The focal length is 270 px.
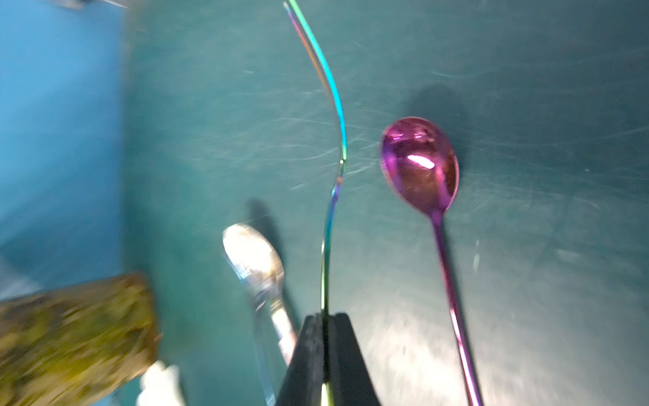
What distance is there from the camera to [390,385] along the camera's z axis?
7.33 inches

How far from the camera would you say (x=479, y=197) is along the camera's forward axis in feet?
0.483

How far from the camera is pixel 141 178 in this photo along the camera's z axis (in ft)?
1.359

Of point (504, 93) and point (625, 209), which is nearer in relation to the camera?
point (625, 209)

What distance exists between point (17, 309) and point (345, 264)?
376mm

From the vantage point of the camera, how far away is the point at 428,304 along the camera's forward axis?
0.549 feet

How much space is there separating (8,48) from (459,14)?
1.857ft

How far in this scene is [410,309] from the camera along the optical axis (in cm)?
17.4

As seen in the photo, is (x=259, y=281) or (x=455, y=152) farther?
(x=259, y=281)

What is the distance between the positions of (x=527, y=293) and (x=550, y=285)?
0.010 metres

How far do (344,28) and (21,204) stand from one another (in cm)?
52.7

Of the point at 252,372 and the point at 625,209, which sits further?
the point at 252,372

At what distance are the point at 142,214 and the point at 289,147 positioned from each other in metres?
0.330

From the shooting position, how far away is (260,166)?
0.818ft

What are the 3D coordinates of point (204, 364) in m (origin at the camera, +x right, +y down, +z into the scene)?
(-0.144, 0.179, 0.327)

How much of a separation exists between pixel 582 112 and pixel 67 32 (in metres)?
0.618

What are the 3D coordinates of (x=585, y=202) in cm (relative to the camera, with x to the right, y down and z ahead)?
(11.8, 0.0, 12.3)

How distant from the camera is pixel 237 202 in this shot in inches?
10.77

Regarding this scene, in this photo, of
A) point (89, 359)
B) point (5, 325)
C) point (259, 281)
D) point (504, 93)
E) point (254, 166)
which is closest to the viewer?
point (504, 93)

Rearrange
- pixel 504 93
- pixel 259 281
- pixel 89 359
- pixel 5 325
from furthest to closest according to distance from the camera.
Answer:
pixel 89 359 > pixel 5 325 > pixel 259 281 > pixel 504 93

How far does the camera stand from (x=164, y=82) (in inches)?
14.06

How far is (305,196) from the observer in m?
0.220

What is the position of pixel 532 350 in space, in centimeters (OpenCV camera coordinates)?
(10.3, 6.8, 13.9)
